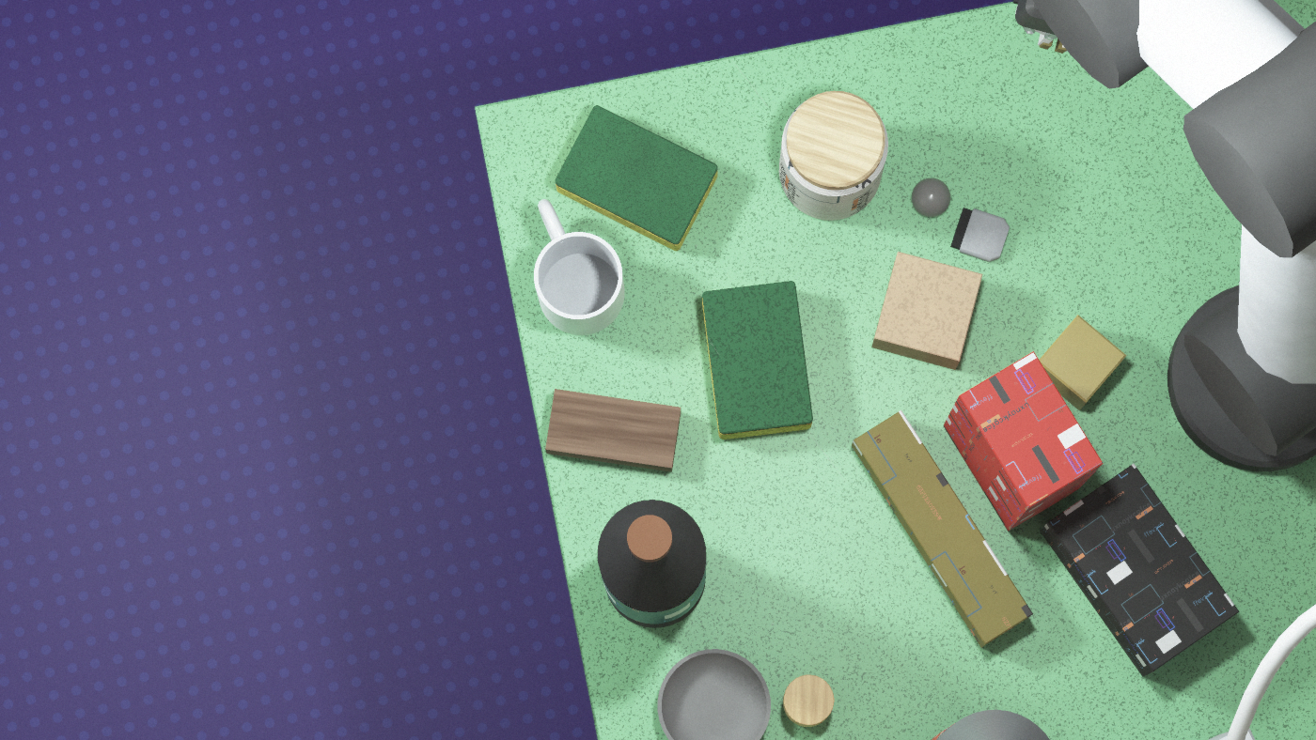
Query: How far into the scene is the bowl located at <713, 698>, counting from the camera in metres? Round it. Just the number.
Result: 2.6
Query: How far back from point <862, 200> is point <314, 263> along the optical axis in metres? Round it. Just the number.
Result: 0.9
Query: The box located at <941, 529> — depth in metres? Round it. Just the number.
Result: 2.6
